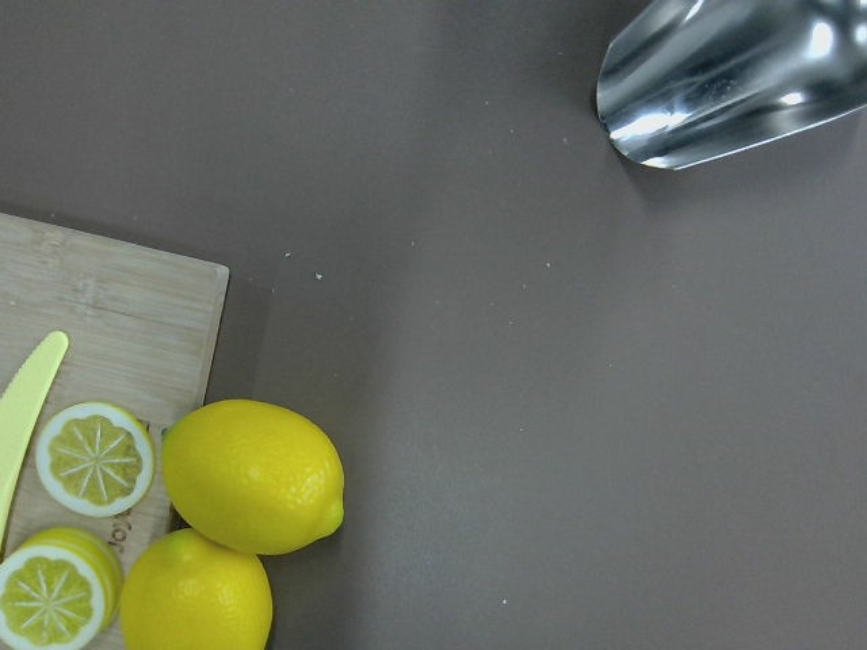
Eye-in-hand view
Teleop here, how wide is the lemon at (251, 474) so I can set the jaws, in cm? 8.1cm.
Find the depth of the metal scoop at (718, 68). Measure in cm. 29.2cm.
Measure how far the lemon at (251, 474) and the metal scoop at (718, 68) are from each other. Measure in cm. 28.1cm.
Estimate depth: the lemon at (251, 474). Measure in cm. 27.0cm.
